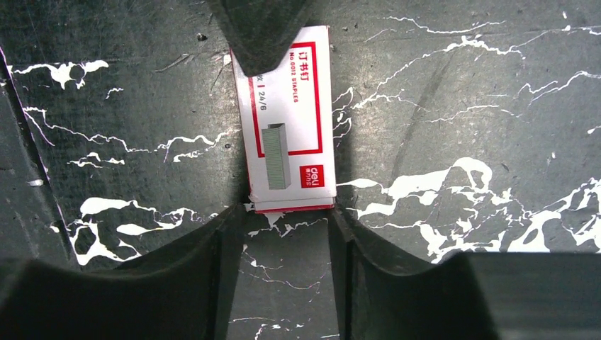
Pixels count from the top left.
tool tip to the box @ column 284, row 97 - 55 mm
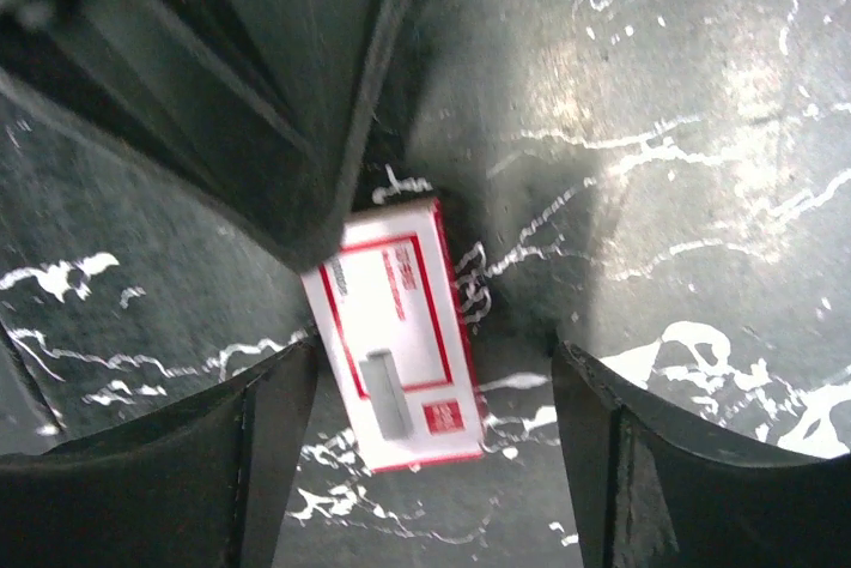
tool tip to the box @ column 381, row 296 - 25 mm
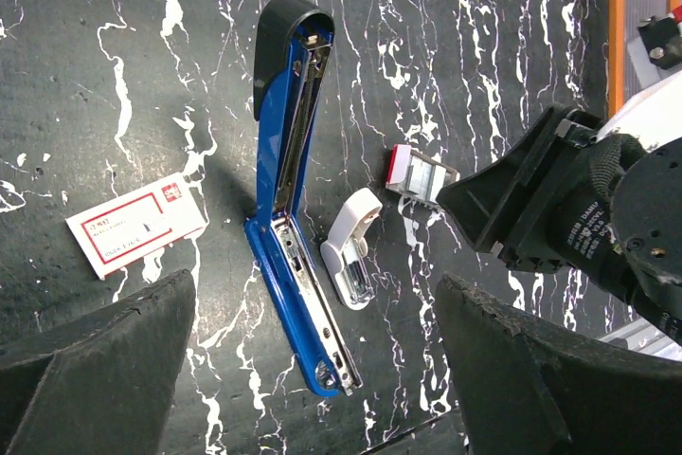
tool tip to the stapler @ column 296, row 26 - 100 mm
